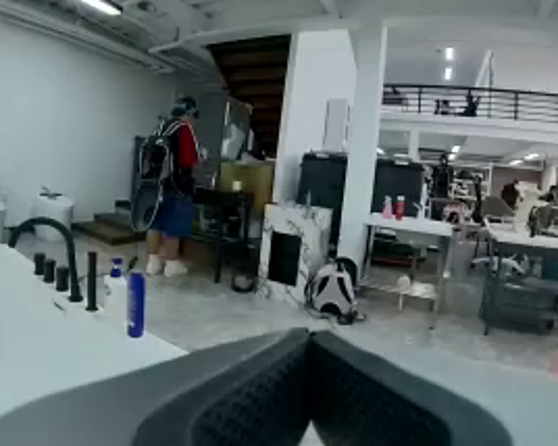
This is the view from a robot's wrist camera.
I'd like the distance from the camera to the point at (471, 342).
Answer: Its depth is about 2.06 metres.
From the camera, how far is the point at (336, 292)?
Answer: The camera is 2.48 metres from the point at (336, 292).
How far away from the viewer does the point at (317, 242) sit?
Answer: It's 2.63 metres away.
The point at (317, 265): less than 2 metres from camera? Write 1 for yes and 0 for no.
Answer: 0
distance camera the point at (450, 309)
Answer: That's 2.64 metres.
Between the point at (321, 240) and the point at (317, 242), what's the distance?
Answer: The distance is about 0.09 metres.
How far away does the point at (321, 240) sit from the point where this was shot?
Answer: It's roughly 2.70 metres from the lens.
